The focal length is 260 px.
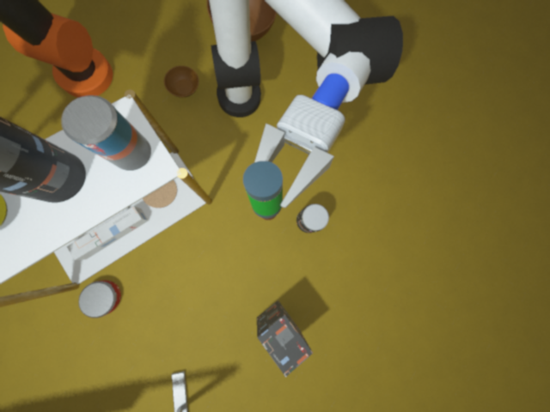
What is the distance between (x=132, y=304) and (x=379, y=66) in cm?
74.6

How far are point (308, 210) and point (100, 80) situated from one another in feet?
2.19

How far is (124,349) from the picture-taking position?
0.64 metres

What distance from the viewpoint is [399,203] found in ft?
2.49

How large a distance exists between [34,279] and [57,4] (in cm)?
79.4

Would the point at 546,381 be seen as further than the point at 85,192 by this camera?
Yes

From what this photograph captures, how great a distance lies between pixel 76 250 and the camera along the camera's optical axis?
620 millimetres

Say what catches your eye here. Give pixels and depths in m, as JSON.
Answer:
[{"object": "bottle", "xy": [264, 188], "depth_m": 0.291}, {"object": "can", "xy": [106, 132], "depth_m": 0.323}, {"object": "box", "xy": [107, 233], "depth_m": 0.631}]

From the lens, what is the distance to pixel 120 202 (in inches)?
16.88

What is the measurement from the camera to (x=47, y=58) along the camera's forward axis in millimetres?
596

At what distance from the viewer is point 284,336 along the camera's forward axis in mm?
529

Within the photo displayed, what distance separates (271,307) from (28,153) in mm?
553

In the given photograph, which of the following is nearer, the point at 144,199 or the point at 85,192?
the point at 85,192

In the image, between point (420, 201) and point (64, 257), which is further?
point (420, 201)

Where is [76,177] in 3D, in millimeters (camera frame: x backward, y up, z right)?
(-409, 45, -312)

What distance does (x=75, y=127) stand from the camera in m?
0.32

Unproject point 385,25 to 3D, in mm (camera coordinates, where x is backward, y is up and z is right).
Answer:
(-388, 270, 165)

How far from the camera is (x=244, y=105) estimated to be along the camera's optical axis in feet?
2.40
